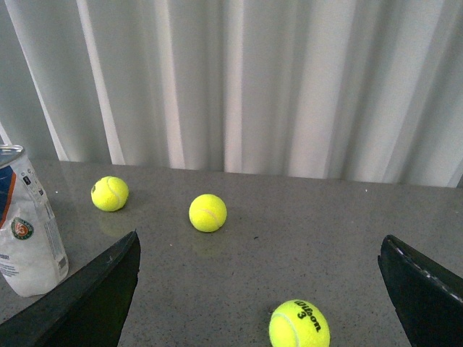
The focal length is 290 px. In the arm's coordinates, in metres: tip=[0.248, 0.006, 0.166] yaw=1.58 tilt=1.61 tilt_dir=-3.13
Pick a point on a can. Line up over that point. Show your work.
Can: at (34, 264)
Spot straight below the gripper: below the image
Error right in the image ≈ -0.264 m
Error up in the image ≈ 0.189 m
Image right, in the arm's axes = (cos(yaw), sin(yaw)) = (cos(1.58), sin(1.58)) = (-0.009, 1.000)
Image up, in the arm's axes = (-sin(yaw), cos(yaw)) = (-1.000, -0.009)
Move = error right * image right + error up * image up = -0.264 * (-0.009, 1.000) + 0.189 * (-1.000, -0.009) = (-0.187, -0.266) m
Target = tip + move = (0.248, 0.006) + (-0.187, -0.266) = (0.061, -0.260) m
Distance to move = sqrt((-0.187)^2 + (-0.266)^2) = 0.325 m
Already lined up (within 0.02 m)? 0.325 >= 0.02, so no
